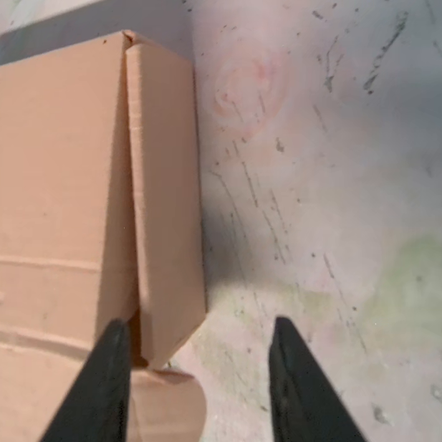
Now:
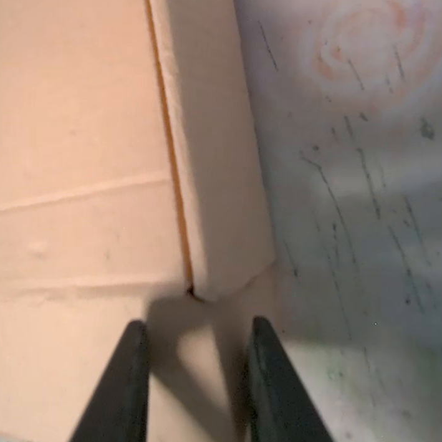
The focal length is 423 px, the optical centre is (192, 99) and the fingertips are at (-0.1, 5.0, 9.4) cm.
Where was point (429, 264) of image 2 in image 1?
[286, 232]
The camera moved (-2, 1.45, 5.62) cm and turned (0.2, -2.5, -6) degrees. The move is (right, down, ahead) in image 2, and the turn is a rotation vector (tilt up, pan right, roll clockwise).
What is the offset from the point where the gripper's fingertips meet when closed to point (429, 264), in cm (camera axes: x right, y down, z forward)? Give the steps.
Same point in image 1: (286, 232)
Lens distortion: small
Without the rotation = (286, 232) rotated by (-0.2, 2.5, 6) degrees = (291, 245)
Disparity in x = 291 − 429 = -138 px
Pixels from centre = 291 − 192 = 99 px
Depth = (focal length × move right − pixels from centre × move ahead) ÷ disparity = (423 × (-2) − 99 × 5.62) ÷ (-138) = (-846 − 556.38) ÷ (-138) = -1402.38 ÷ (-138) = 10.2 cm
Right of the camera ≈ 5.8 cm
Down from the camera ≈ 3.7 cm
From the fingertips = (right, down, depth) − fingertips = (5.8, 3.7, 10.2) − (-0.1, 5.0, 9.4) = (5.9, -1.3, 0.8) cm
Would closing now pinch that exact spot? no
